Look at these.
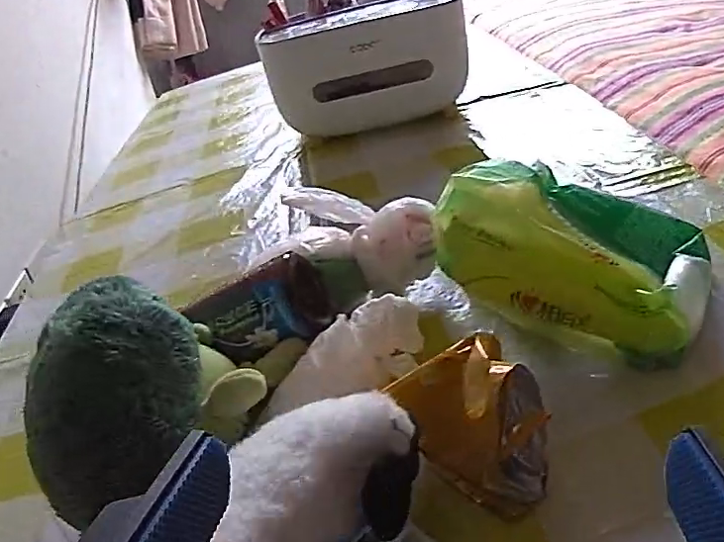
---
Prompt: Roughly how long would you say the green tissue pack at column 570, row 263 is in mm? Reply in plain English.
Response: Roughly 132 millimeters at its longest.

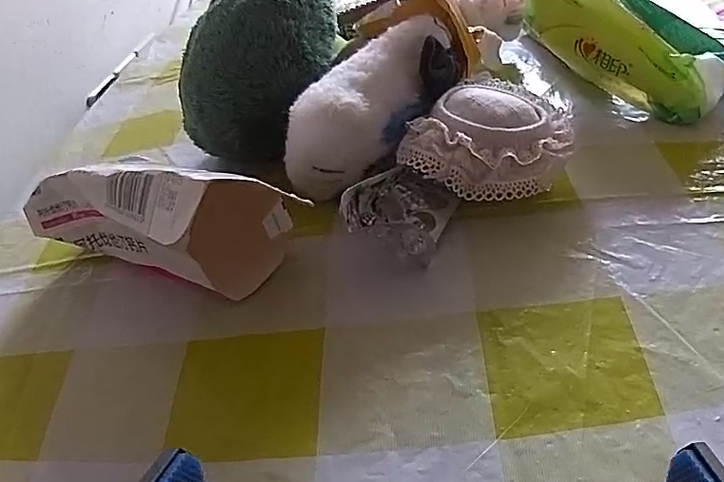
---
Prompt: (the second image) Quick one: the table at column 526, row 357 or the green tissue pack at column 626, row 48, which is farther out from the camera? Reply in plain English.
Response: I think the green tissue pack.

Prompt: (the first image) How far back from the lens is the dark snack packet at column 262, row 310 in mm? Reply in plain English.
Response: Its depth is about 276 millimeters.

